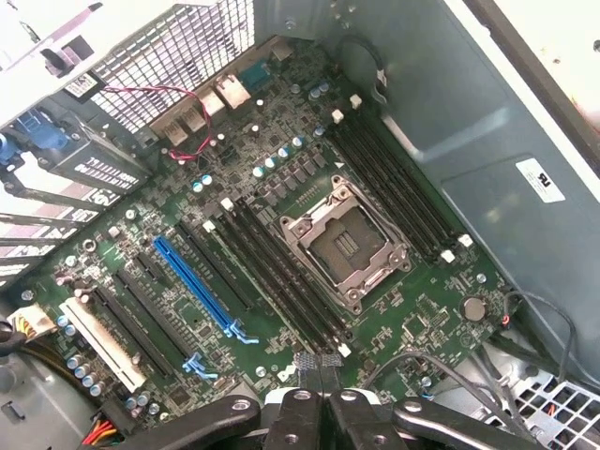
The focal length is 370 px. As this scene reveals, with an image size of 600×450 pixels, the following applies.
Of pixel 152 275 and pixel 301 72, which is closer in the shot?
pixel 152 275

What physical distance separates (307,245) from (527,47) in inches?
7.55

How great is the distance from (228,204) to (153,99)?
90mm

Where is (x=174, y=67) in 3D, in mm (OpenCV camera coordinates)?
(-77, -101, 227)

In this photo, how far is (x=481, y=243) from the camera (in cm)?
32.1

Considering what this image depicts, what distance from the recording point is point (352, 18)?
0.842ft

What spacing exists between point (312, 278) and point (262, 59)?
185mm

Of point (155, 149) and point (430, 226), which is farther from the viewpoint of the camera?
point (430, 226)

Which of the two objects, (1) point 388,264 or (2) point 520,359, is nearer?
(1) point 388,264

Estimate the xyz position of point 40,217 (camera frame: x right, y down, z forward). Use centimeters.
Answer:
(-16.2, -0.8, 22.9)

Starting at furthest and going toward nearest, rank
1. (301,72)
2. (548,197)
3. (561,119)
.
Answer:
(301,72), (548,197), (561,119)

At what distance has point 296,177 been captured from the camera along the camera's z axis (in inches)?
12.08

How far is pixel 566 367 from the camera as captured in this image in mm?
324

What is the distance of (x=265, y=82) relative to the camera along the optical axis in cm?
31.2

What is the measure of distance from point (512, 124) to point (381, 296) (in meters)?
0.17

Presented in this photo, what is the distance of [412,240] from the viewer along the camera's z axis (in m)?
0.32

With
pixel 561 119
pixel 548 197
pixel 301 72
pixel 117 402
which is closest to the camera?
pixel 561 119

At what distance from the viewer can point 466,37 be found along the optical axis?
182mm

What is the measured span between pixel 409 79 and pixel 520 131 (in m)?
0.09

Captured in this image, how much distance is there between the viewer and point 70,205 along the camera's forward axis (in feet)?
0.80

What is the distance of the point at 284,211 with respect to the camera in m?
0.31

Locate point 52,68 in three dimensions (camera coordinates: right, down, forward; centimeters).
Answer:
(-10.2, -6.6, 15.1)

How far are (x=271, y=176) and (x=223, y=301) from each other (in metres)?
0.11
